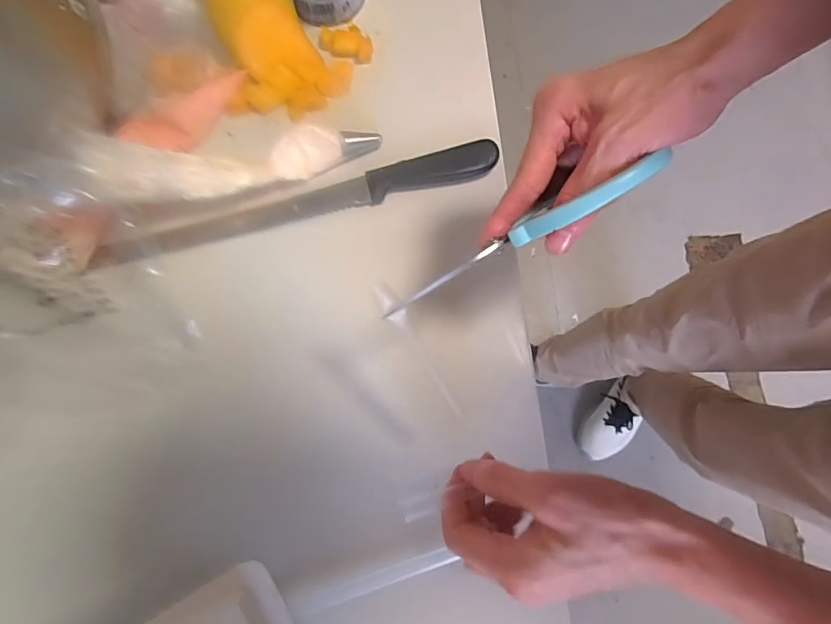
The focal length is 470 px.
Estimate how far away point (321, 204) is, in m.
0.410
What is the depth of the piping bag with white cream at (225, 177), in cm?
39.0
